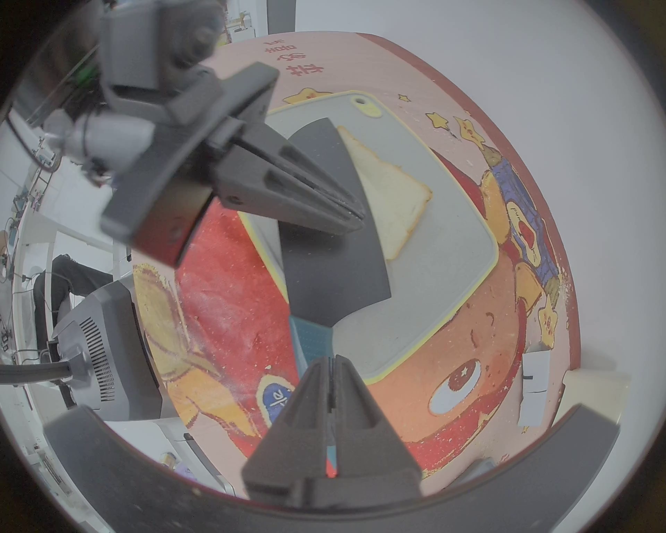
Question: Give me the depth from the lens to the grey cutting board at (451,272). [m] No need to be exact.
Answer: Roughly 0.13 m.

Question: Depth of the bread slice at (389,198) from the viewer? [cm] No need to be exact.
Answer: It's 13 cm away.

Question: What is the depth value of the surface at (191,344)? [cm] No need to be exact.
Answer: The depth is 10 cm.

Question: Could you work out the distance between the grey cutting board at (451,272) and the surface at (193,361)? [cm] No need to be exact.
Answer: Approximately 21 cm.

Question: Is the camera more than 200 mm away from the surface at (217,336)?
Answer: No

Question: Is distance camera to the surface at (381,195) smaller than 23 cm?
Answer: Yes

